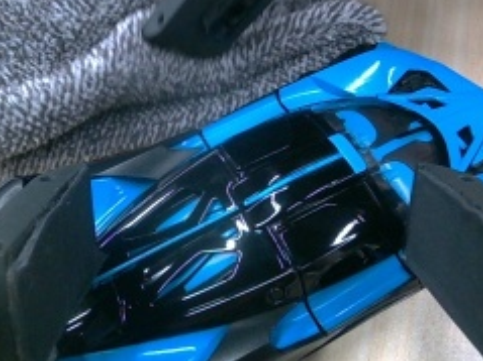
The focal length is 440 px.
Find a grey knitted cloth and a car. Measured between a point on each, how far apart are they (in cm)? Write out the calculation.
Grey knitted cloth: pixel (33, 87), depth ~ 11.7 cm
Car: pixel (251, 212), depth ~ 9.2 cm
Offset in the image plane ~ 6.4 cm
Depth offset = 11.7 - 9.2 = 2.5 cm
Straight-line distance = sqrt(offset in the image plane**2 + depth offset**2) = sqrt(6.4**2 + 2.5**2) = 6.9 cm
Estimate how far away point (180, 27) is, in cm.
11.5
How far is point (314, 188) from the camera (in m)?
0.094
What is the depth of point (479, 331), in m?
0.071
